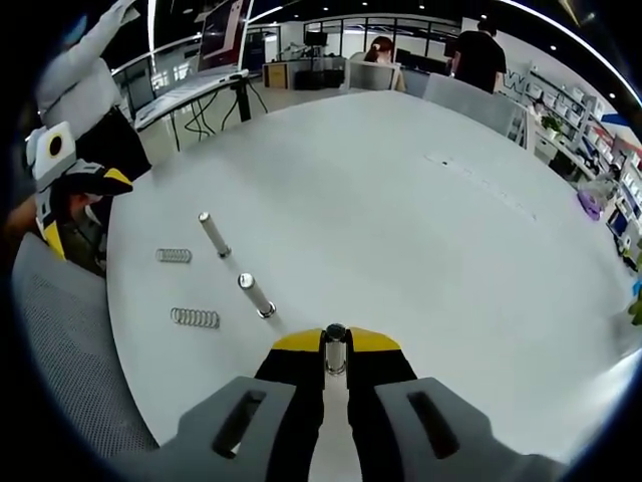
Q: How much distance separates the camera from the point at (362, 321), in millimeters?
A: I'd estimate 171mm.
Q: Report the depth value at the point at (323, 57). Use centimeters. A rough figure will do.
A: I'd say 391cm.
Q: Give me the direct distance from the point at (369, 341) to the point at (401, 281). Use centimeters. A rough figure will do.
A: approx 12cm
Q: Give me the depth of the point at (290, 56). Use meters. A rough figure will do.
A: Somewhere near 3.76m.
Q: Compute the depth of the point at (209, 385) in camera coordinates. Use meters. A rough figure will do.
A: Looks like 0.13m.
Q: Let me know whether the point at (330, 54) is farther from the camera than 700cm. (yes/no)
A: no
